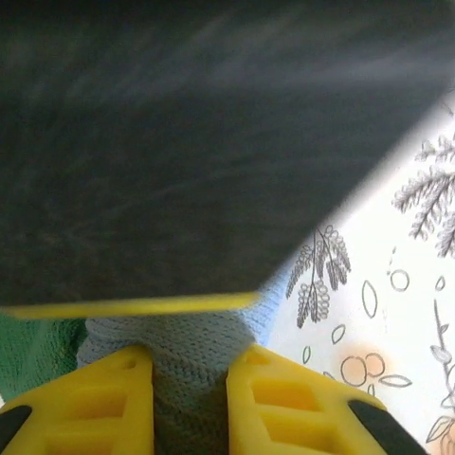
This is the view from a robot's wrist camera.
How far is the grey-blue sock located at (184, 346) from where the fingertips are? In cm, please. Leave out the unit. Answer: 1.5
